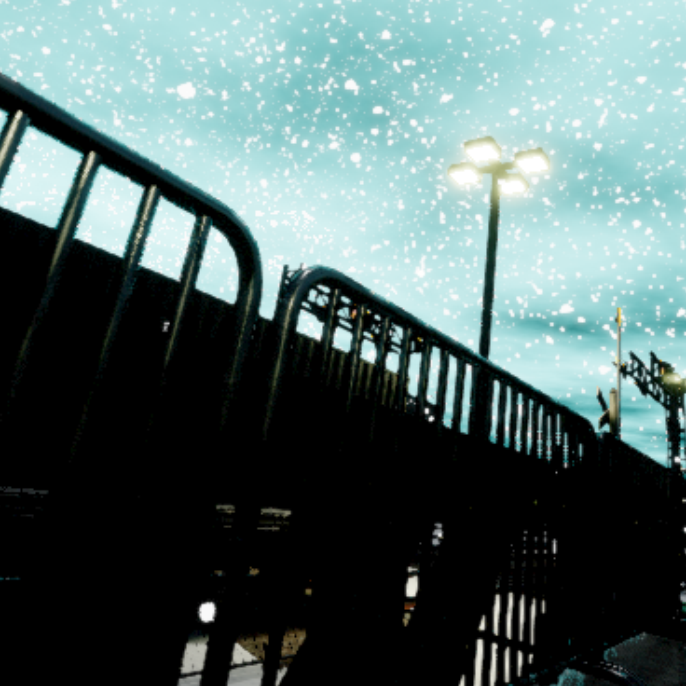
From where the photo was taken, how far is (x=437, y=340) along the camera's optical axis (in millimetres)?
1455

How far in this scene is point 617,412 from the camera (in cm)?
1558

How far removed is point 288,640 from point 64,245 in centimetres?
898

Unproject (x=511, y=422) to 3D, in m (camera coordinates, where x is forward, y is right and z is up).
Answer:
(1.86, 0.51, -0.22)

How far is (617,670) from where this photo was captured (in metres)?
2.43

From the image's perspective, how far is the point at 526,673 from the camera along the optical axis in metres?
1.87

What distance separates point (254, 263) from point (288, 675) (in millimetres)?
2567

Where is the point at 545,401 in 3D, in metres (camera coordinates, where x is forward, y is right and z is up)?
(2.07, 0.69, -0.18)

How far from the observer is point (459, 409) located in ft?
5.11

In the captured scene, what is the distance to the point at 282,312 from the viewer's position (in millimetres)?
1032

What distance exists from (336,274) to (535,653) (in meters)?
1.46

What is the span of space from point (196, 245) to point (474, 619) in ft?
4.02

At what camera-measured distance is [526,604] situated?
6.26 feet

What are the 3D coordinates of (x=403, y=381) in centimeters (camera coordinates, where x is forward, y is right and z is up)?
(134, 13, -7)

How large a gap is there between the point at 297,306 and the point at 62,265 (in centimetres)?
41

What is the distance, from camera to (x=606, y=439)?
273 centimetres

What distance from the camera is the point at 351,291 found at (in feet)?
3.85

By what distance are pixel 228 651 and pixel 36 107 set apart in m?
0.78
